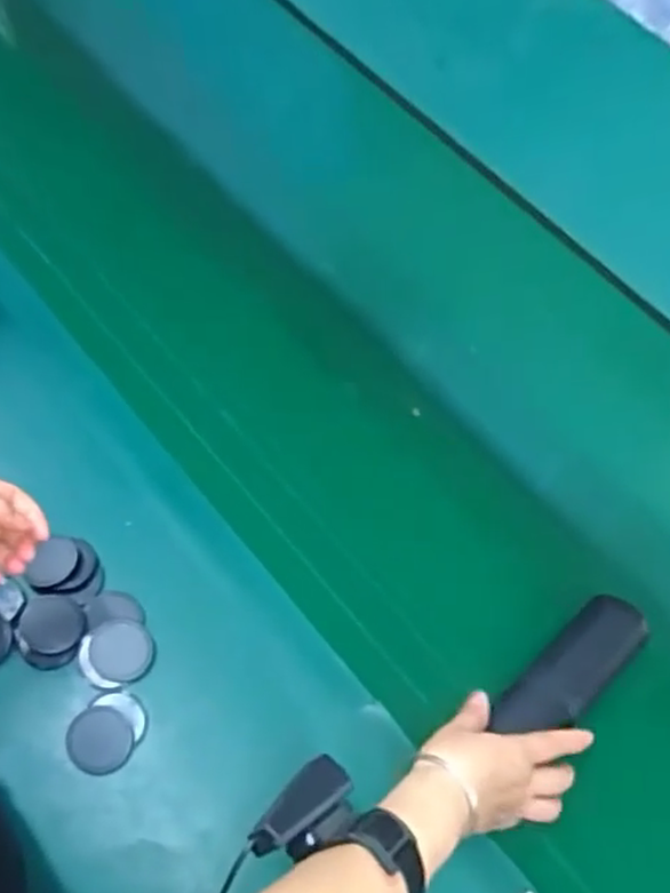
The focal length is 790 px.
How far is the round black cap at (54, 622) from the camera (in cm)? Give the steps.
Edge pixels: (16, 626), (84, 626)
Actual span ~ 5.7 cm
Span in pixels = 84 - 16 = 68 px
Depth = focal length * actual span / span in pixels = 790 * 5.7 / 68 = 66.2 cm
